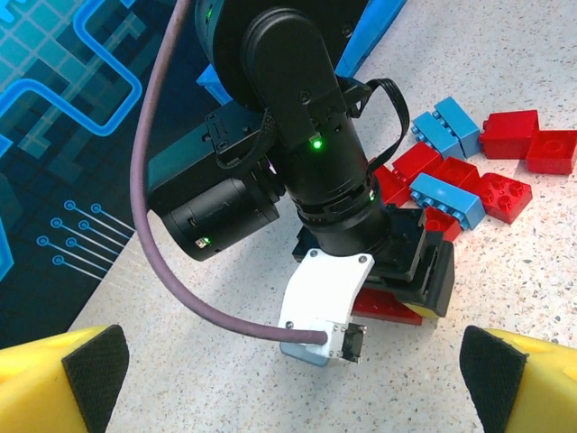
If the column index for the small square red plastic brick at (x=552, y=155) were accidentally copied from the blue brick at (x=429, y=191), would it be too small or too large, with columns numbered left to right?
Too small.

Using clock directions with 12 straight ahead, is the small square red plastic brick at (x=552, y=155) nearer 3 o'clock or 9 o'clock for someone behind the camera facing the same way?
3 o'clock.

Relative to the red lego at (x=508, y=134), which way, left or right in the camera view, is the gripper's sideways misalignment?
Left.

Nudging the red lego at (x=508, y=134) so it sits further from the image's vertical centre line means moving it which way, right or left?
Right.

